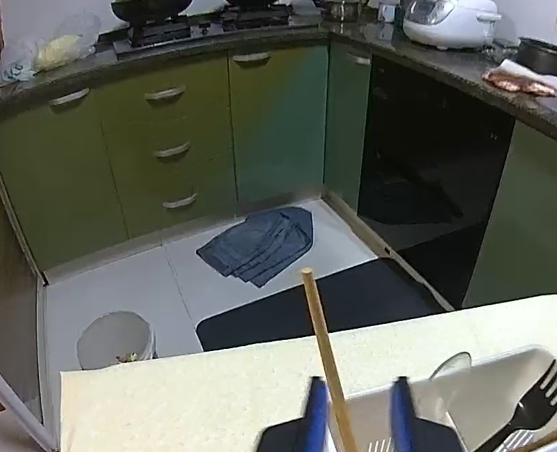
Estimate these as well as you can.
| measured depth of point (x=146, y=260) (cm) | 170 |
| measured depth of point (x=56, y=233) (cm) | 152 |
| measured depth of point (x=246, y=152) (cm) | 170 |
| measured depth of point (x=499, y=198) (cm) | 99 |
